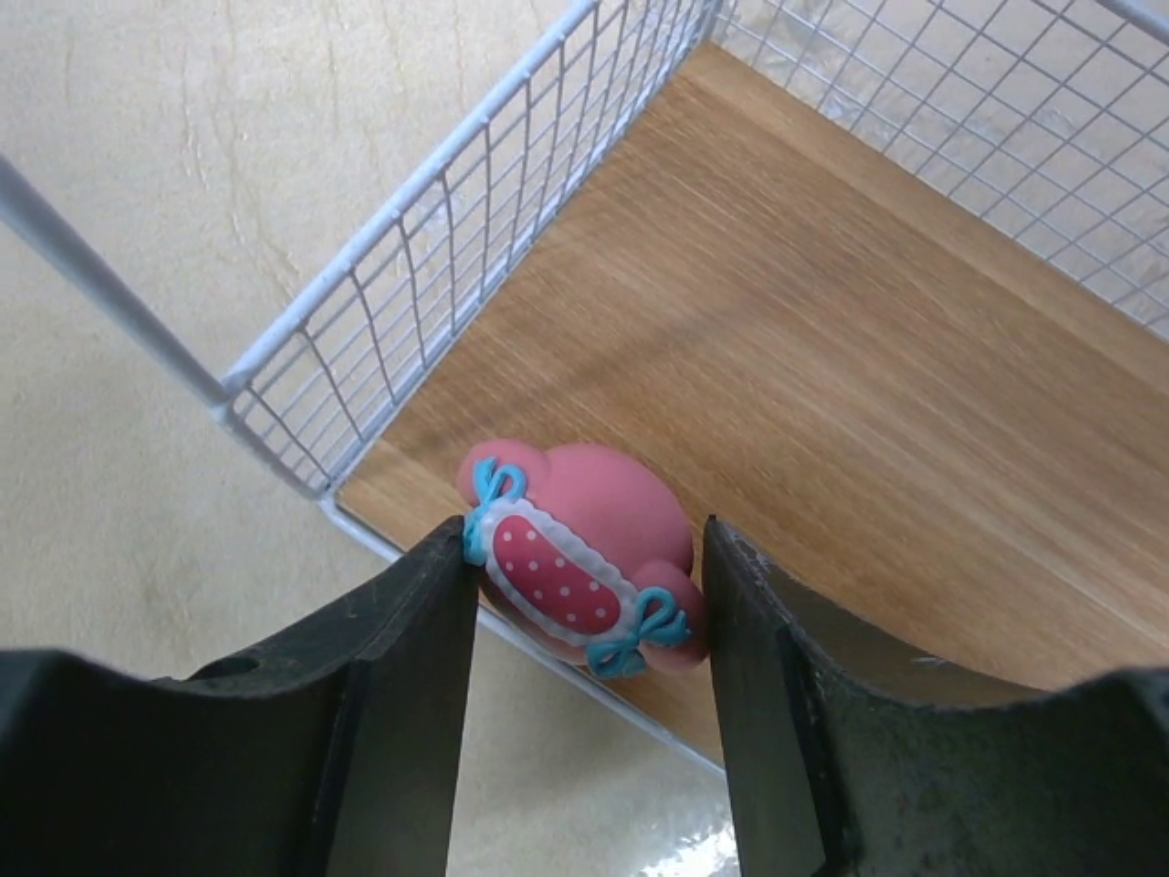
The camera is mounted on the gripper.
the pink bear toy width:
3.7cm.
